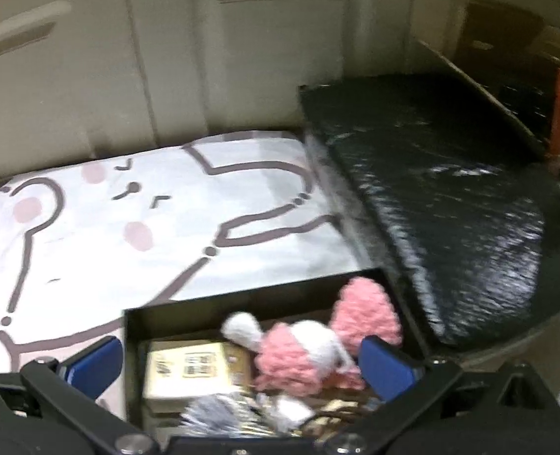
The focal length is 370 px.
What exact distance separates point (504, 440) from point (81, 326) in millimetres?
329

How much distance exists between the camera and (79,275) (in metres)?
0.325

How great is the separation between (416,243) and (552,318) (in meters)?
0.144

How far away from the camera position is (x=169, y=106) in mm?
436

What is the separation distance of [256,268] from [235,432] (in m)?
0.175

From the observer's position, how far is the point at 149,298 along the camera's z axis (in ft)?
1.028

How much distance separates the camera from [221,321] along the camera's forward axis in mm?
265

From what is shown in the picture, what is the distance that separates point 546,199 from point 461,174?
104 millimetres

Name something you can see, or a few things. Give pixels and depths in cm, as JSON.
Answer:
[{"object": "black box", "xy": [217, 300], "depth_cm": 24.9}, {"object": "small cardboard carton", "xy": [186, 368], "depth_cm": 23.8}, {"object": "black shiny-wrapped block", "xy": [457, 183], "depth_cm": 31.3}]

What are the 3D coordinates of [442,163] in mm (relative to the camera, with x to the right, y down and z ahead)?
(160, -64, 330)

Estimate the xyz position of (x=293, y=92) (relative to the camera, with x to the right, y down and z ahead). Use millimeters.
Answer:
(20, -180, 464)

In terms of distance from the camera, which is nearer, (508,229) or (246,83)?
(508,229)

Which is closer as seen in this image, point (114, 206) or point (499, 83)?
point (114, 206)

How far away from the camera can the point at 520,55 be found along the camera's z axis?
45.5 cm

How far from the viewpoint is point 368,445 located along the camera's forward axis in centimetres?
5.4

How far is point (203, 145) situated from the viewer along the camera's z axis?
46.0cm

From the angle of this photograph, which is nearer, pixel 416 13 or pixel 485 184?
pixel 485 184

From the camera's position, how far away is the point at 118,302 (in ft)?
1.008
